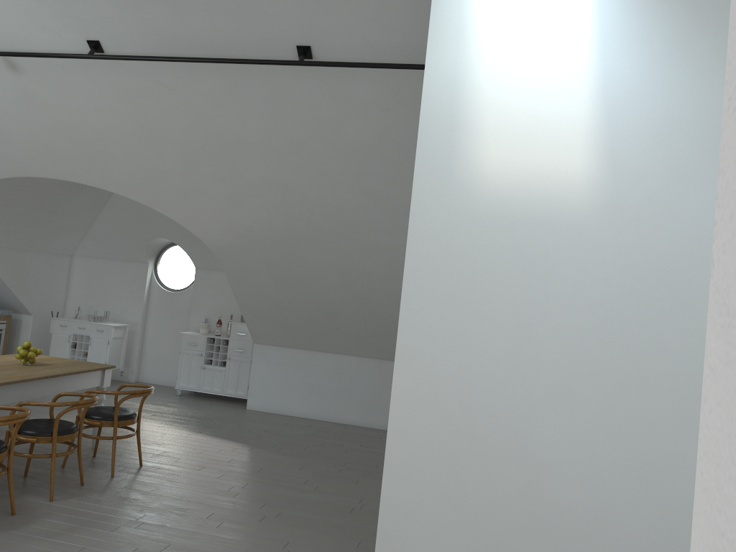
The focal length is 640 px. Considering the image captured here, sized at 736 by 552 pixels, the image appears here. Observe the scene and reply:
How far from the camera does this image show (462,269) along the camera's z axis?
333 centimetres

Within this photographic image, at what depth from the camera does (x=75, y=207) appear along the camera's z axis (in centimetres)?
902

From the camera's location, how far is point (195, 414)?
321 inches

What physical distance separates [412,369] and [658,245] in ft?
4.51

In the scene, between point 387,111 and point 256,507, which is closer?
point 256,507

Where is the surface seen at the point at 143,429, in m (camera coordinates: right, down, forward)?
(-2.49, 1.92, 7.07)

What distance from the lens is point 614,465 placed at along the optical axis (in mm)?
3111

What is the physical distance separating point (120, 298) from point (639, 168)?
8.79 meters

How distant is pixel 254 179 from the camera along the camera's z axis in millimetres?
6361

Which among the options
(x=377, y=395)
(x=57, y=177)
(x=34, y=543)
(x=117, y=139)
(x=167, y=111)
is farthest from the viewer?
(x=377, y=395)

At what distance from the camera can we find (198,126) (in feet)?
19.6

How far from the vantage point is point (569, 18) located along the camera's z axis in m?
3.33

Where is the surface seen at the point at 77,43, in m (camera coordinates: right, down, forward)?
(-2.51, -1.85, 5.52)

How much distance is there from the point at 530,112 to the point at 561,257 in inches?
30.5

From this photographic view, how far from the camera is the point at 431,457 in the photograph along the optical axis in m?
3.29

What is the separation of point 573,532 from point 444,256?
4.94ft

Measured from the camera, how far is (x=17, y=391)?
502 cm

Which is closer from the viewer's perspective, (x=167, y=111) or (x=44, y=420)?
(x=44, y=420)

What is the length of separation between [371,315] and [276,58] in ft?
11.6

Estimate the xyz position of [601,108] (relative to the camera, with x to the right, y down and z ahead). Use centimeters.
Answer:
(120, -76, 326)

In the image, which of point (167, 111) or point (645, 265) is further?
point (167, 111)

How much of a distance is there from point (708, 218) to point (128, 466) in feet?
16.5

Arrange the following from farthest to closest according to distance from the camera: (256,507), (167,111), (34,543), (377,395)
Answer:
1. (377,395)
2. (167,111)
3. (256,507)
4. (34,543)
